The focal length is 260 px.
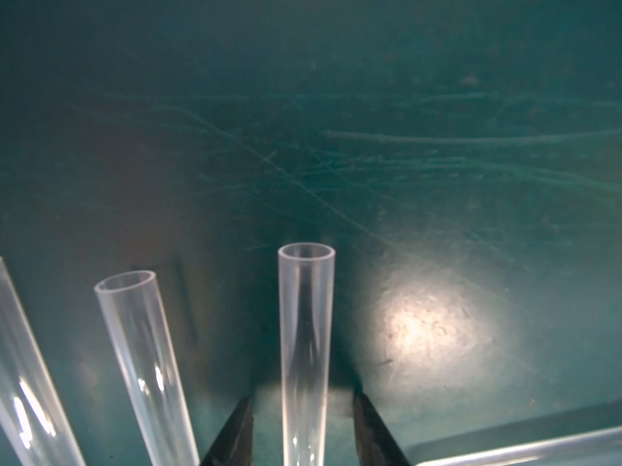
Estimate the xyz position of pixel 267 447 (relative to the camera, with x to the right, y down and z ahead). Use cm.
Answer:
(-1.8, 8.1, 10.1)

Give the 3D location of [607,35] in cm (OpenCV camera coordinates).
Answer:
(6.6, -4.1, 6.2)

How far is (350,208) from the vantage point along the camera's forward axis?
0.244ft

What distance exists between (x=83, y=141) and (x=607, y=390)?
7.06 inches

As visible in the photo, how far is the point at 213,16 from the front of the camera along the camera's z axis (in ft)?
0.21

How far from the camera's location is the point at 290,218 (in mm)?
76

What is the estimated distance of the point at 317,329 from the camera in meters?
0.08

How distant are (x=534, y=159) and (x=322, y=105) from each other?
56mm

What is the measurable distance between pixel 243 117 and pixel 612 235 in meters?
0.10

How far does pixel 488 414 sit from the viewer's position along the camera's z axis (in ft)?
0.30

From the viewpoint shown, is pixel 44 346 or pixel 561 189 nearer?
pixel 561 189

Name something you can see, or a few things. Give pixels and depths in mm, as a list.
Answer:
- uncapped tube (307,323): 77 mm

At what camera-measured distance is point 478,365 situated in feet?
0.28

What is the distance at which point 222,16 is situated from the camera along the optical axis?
0.06 metres

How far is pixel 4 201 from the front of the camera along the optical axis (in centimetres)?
7.8

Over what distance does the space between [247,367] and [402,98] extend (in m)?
0.09
